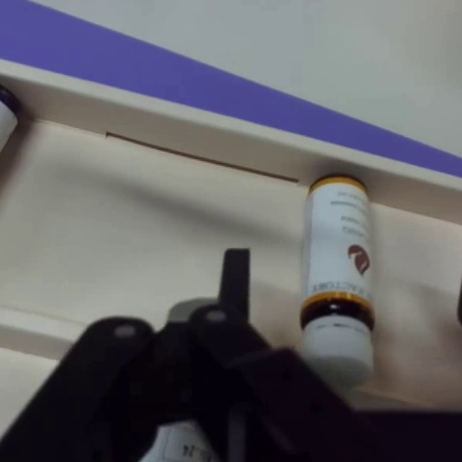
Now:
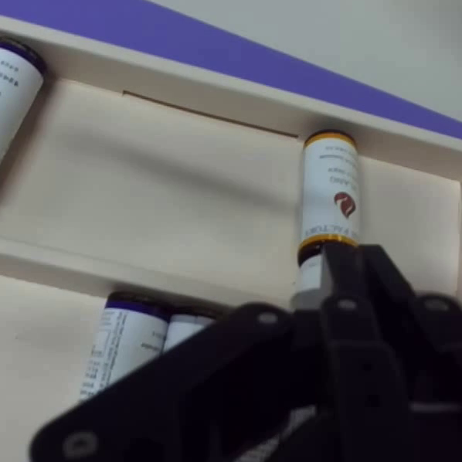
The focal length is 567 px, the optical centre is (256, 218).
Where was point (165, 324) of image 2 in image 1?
hidden
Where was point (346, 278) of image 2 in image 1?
on the gripper
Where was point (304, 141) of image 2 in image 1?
[309, 187]
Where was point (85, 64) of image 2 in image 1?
[63, 103]
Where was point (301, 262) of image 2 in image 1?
[305, 323]
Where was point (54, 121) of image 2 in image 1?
[29, 165]
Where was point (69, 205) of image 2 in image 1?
[39, 258]
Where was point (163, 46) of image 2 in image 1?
[153, 86]
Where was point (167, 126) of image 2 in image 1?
[154, 170]
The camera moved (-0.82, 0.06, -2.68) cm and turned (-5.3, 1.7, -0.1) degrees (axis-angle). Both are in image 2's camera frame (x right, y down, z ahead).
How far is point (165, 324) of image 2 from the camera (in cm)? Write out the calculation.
In image 1: hidden, so can't triangulate
Depth: about 20.3 cm
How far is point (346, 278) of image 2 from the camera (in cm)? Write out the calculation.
In image 1: it moves with the camera, so can't triangulate
Depth: about 14.3 cm
